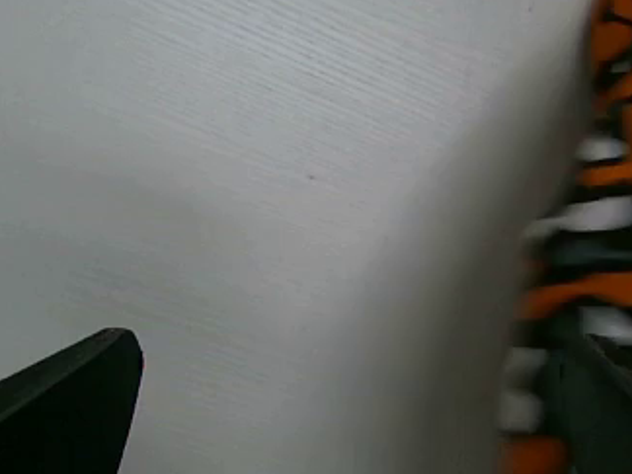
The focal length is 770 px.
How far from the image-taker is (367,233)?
1.452 ft

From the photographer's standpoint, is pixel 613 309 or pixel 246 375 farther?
pixel 246 375

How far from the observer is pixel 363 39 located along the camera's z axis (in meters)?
0.435

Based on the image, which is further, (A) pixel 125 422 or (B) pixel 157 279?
(B) pixel 157 279

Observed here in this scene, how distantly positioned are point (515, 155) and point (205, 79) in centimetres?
18.8

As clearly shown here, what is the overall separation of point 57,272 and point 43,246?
0.048 feet

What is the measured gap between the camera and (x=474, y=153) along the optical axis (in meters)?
0.453

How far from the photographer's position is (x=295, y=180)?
432mm

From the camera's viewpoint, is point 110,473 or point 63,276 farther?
point 63,276

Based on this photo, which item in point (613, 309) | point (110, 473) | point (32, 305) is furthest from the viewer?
point (32, 305)

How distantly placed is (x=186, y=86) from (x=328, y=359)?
17.1cm

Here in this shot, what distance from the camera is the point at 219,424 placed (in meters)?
0.432

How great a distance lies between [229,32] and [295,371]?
19.1 centimetres

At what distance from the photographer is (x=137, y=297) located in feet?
1.373

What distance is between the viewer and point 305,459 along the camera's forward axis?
443 millimetres

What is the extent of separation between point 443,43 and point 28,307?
0.889 ft

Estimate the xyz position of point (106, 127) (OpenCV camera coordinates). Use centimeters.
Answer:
(-10.9, -5.7, 41.0)

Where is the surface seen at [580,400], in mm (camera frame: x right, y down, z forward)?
(48, 30, 134)

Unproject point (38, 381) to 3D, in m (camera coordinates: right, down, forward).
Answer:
(-0.041, 0.022, 0.116)

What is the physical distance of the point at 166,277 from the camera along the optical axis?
42.1cm

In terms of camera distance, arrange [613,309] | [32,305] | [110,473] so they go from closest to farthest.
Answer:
[110,473] → [613,309] → [32,305]

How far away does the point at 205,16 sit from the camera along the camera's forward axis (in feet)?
1.367

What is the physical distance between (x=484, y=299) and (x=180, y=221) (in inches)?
7.32
